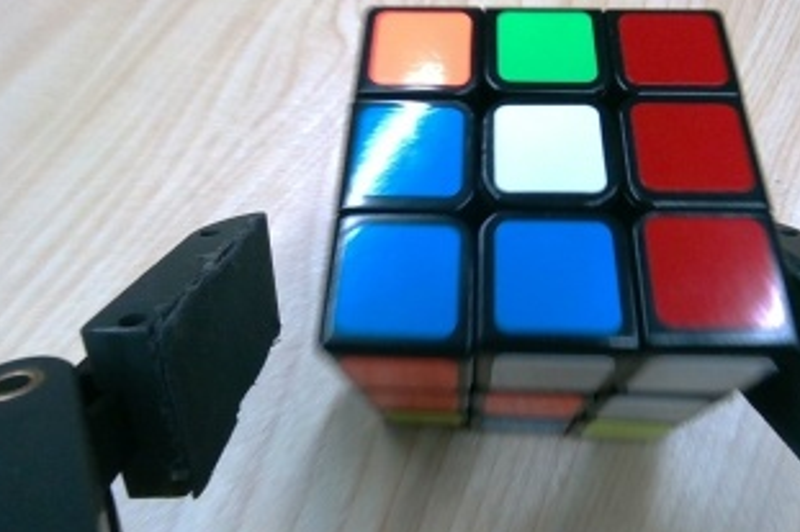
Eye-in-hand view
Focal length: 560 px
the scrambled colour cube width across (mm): 55
